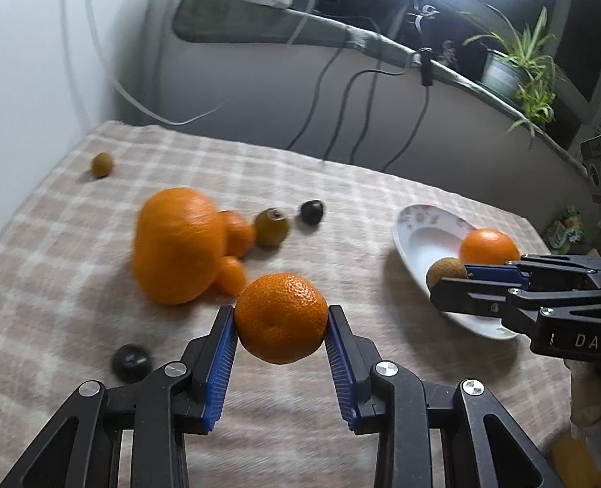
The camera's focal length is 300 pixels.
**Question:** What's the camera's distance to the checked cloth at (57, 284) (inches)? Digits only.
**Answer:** 6.1

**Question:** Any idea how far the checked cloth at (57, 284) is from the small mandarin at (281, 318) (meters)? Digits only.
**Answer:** 0.171

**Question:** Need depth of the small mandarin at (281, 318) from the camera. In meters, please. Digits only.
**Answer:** 0.103

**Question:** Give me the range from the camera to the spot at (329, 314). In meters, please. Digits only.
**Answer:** 0.115

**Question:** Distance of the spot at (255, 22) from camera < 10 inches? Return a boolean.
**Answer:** false

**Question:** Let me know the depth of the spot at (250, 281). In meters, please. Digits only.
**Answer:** 0.218

